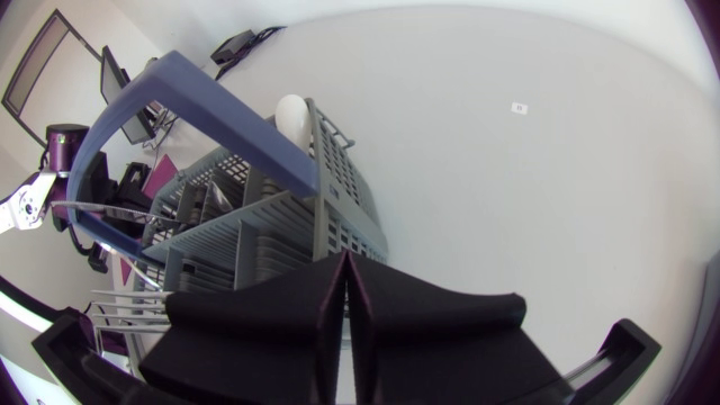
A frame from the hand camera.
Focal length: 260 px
Between the point at (552,233) and the point at (160,41), the object deeper in the scene is the point at (160,41).
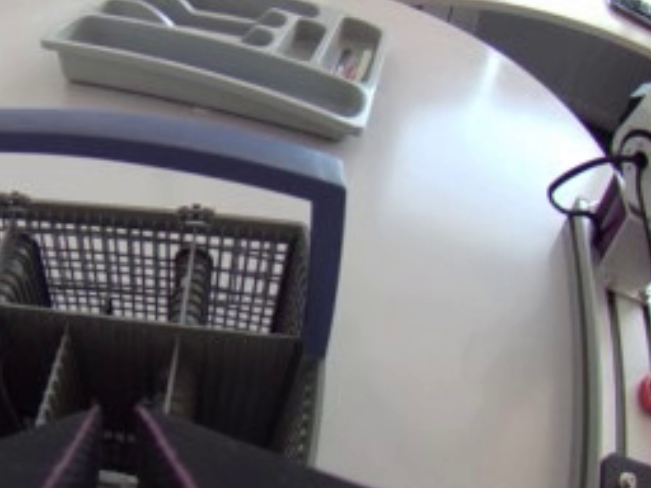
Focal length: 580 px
Between the basket at (92,247) and the point at (314,143), the object deeper in the scene is the point at (314,143).
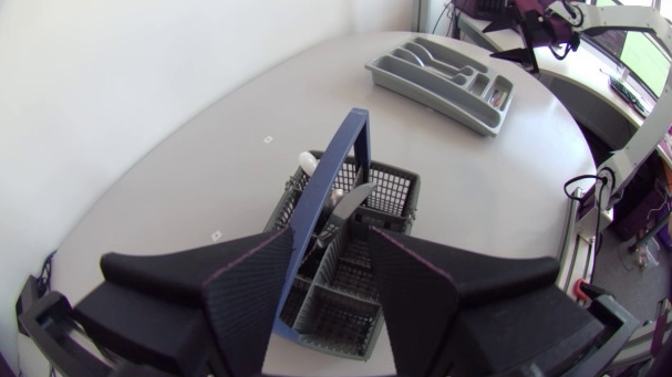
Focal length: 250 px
Between the basket at (391,190) and the point at (268,160), the object deeper in the scene is the point at (268,160).
